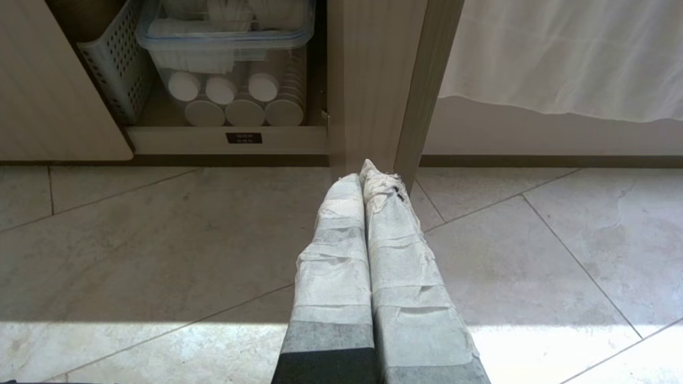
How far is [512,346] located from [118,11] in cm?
95.3

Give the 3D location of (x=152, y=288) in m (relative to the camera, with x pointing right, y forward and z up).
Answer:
(-0.354, 0.762, -0.180)

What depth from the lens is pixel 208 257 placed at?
2.633 feet

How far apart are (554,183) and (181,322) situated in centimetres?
81.6

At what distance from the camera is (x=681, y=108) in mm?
783

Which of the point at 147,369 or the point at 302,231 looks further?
the point at 302,231

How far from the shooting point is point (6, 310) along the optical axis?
28.68 inches

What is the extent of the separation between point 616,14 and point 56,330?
1.047 meters

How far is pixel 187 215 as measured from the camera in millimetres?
861

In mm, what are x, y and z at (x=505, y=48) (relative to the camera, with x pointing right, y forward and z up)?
(259, 678, 228)

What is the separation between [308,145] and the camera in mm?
880

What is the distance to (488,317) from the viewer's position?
2.454 feet

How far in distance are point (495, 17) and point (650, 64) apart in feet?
0.953

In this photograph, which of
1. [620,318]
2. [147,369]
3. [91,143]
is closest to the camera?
[147,369]

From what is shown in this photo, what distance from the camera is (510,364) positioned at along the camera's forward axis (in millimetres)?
701

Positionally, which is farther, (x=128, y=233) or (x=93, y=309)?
(x=128, y=233)

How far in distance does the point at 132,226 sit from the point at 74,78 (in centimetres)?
30.2

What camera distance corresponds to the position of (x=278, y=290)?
765mm

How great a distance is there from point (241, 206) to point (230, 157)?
0.420 feet

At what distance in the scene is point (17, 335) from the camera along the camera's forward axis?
70.2 cm

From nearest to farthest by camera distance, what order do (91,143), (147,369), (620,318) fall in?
(147,369)
(620,318)
(91,143)

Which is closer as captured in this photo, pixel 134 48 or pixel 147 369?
pixel 147 369

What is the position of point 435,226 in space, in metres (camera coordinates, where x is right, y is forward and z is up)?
(0.189, 0.856, -0.071)
